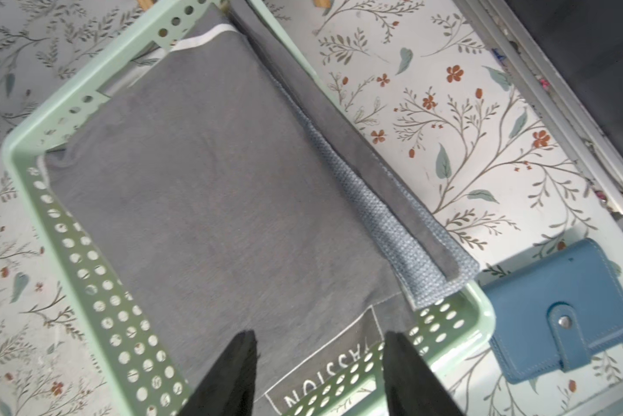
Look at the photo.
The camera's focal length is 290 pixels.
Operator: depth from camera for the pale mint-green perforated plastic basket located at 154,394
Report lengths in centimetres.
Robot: Maybe 23.8 centimetres.
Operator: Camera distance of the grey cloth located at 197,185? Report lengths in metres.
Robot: Close to 0.237 metres.
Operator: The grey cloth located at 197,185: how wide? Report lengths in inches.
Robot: About 7.4 inches across.
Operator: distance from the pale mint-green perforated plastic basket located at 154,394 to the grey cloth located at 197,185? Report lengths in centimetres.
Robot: 16.3 centimetres or so.
